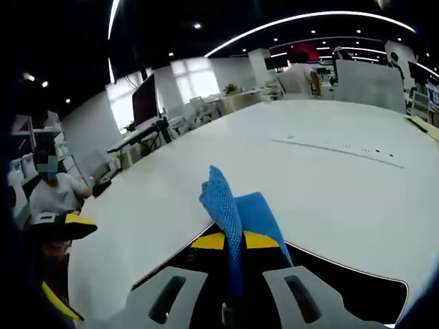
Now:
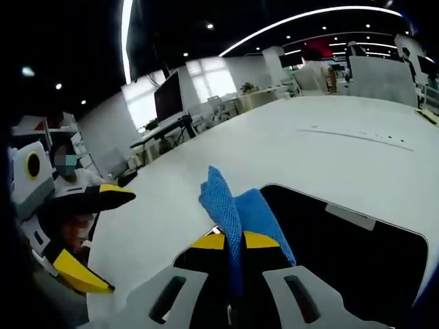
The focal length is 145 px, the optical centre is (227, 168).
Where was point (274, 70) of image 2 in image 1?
[259, 72]
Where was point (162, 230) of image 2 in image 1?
[125, 253]
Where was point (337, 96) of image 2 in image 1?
[320, 101]
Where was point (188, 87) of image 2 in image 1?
[172, 87]
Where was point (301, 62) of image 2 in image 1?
[286, 65]
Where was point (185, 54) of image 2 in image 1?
[170, 54]
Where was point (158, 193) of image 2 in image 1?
[124, 209]
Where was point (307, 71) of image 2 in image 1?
[291, 74]
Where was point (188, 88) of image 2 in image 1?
[171, 88]
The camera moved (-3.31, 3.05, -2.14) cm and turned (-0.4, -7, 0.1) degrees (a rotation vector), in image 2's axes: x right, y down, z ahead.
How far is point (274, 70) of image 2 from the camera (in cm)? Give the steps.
Match in image 1: (259, 72)
Lens distortion: too large to triangulate
Depth ~ 454.9 cm
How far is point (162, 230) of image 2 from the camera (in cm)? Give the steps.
Match in image 1: (125, 253)
Lens distortion: too large to triangulate
Depth ~ 17.8 cm
